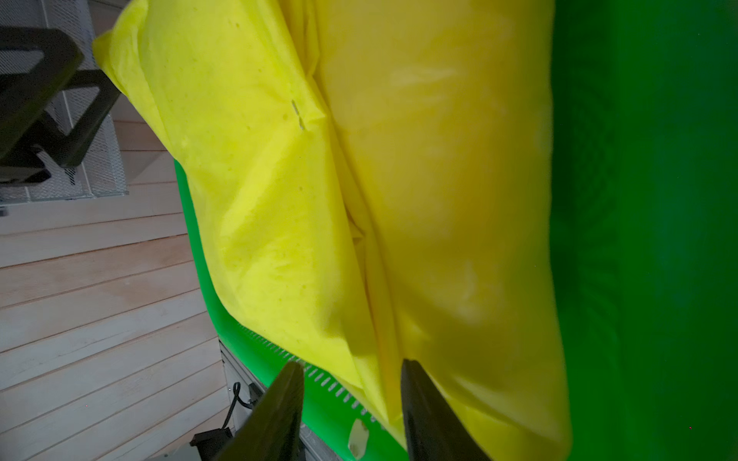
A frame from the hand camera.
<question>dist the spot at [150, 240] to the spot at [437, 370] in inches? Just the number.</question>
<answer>27.1</answer>
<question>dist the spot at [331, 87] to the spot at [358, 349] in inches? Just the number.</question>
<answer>3.5</answer>
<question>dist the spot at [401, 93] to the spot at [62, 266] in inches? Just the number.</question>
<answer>28.3</answer>
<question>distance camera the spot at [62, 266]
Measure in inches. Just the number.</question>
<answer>19.3</answer>
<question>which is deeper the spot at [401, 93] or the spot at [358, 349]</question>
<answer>spot at [358, 349]</answer>
